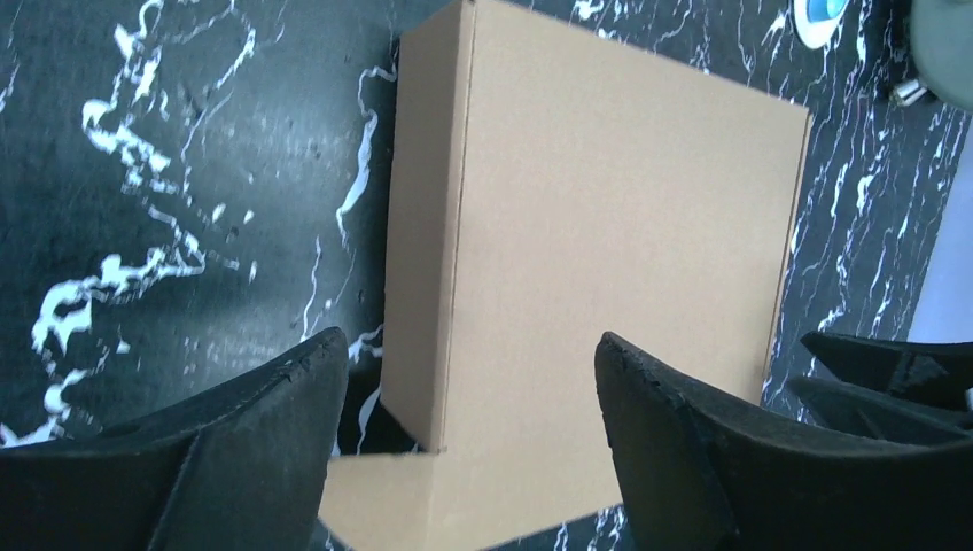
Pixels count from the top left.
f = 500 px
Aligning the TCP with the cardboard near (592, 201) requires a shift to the right.
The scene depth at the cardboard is 22.9 centimeters.
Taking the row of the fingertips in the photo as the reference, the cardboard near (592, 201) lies above it.
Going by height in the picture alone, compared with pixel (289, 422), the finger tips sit higher.
